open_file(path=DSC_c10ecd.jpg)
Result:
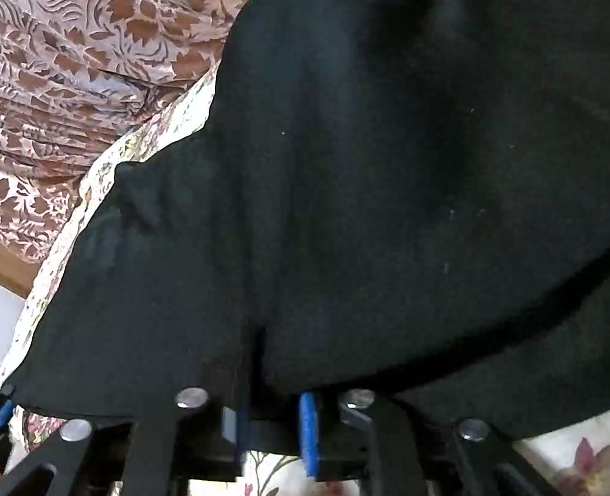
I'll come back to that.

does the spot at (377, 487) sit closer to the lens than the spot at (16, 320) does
yes

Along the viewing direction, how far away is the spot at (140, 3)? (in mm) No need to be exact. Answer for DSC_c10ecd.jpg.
That's 449 mm.

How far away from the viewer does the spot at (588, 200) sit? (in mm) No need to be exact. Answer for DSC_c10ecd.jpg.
Roughly 77 mm.

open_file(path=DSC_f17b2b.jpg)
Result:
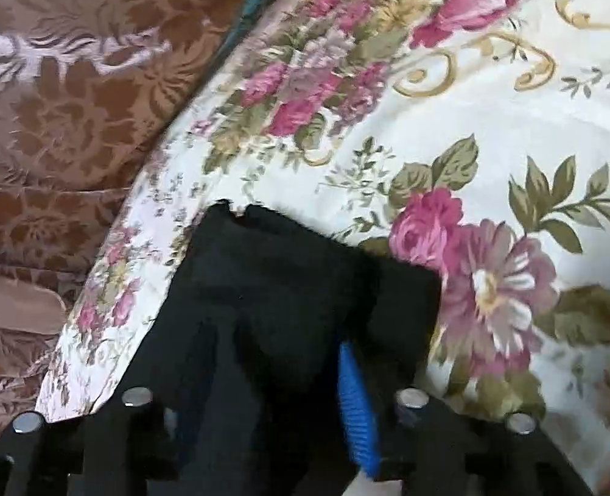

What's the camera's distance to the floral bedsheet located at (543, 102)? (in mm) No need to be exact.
Looks like 106 mm.

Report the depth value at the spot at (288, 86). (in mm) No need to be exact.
278 mm from the camera.

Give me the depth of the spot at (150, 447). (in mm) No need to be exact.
The depth is 64 mm.

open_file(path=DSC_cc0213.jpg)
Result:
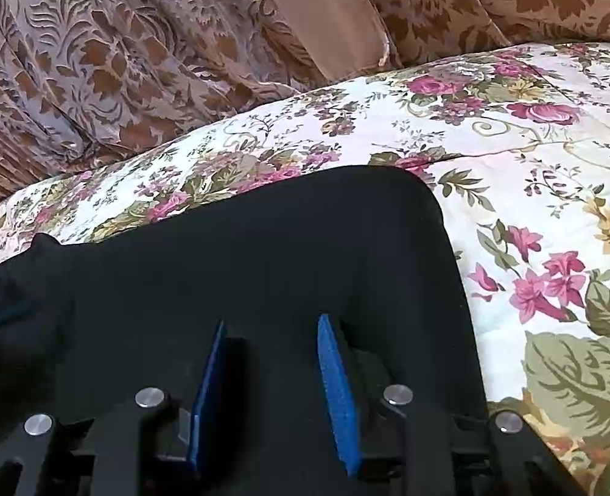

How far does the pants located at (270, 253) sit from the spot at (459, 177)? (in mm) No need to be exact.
139 mm or so.

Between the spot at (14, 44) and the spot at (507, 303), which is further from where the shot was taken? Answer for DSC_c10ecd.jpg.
My answer is the spot at (14, 44).

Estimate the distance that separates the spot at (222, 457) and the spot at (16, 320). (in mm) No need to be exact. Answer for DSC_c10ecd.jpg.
I'd say 1999 mm.

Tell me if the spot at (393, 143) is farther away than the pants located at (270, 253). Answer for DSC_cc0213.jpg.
yes

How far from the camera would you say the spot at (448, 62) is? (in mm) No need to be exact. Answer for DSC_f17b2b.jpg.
Somewhere near 148 mm.

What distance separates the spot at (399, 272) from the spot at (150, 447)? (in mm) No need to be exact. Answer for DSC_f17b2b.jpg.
I get 91 mm.

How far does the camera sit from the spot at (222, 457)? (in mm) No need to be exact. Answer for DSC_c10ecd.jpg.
It's about 68 mm away.

